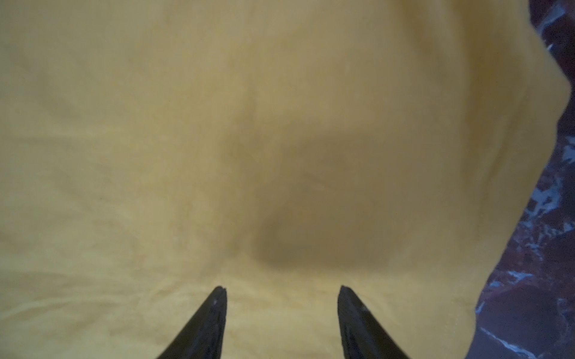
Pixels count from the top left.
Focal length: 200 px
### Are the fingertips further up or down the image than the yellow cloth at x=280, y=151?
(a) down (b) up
a

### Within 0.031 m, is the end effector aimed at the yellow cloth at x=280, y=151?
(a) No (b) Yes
a

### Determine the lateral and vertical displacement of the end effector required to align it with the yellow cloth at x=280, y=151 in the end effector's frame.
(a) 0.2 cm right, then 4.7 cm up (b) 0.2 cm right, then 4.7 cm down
a

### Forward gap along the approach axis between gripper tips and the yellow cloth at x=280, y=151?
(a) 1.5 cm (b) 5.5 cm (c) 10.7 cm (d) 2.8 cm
b

